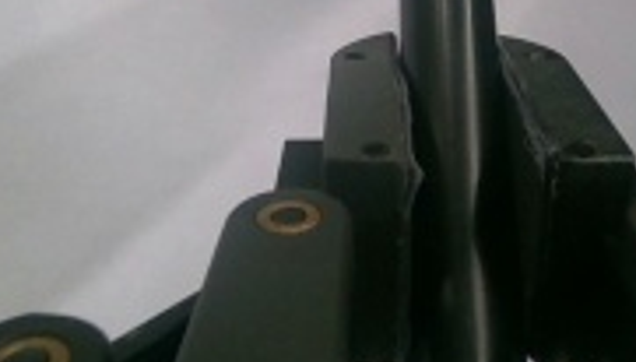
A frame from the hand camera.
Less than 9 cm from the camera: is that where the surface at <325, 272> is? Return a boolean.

true

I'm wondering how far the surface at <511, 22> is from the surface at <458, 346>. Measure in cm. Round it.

16

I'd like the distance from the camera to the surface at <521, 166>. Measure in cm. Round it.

8

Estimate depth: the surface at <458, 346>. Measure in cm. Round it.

8

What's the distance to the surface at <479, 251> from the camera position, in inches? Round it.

3

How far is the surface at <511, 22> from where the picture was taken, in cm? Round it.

21

